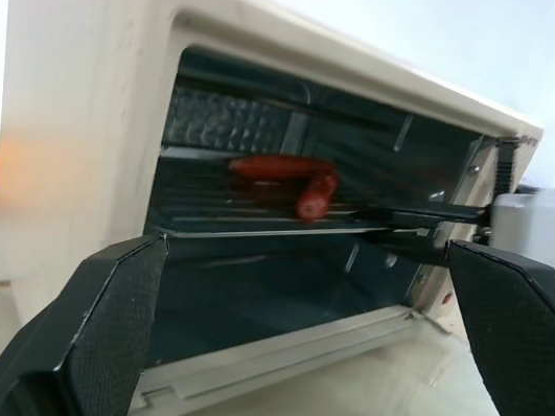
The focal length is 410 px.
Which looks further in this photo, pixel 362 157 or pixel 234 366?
pixel 362 157

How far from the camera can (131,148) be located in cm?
13.7

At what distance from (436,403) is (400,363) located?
0.041m

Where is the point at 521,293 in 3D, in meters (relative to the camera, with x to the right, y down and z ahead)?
(0.044, 0.015, 0.073)

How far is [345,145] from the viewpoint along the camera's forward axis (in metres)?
0.419

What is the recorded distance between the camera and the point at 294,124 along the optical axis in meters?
0.426

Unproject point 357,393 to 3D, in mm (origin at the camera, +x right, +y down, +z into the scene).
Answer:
(57, 131, 284)

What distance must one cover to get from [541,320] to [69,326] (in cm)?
7.6

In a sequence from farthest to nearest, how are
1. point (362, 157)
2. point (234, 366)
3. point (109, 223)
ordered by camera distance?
1. point (362, 157)
2. point (234, 366)
3. point (109, 223)

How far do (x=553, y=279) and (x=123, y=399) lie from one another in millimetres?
81

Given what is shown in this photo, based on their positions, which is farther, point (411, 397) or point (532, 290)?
point (411, 397)

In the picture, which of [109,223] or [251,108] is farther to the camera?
[251,108]

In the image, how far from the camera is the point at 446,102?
0.225 m

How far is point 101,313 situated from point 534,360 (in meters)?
0.073

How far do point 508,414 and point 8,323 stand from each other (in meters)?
0.284

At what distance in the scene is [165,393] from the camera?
182mm

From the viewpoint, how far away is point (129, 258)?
7.8 centimetres

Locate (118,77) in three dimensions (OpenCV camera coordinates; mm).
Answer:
(-51, -42, 133)

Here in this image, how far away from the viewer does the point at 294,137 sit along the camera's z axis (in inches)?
16.99

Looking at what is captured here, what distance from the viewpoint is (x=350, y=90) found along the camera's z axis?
0.619ft

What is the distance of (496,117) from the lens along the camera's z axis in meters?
0.266

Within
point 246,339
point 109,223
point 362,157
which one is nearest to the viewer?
point 109,223

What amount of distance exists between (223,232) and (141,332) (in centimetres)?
13.1
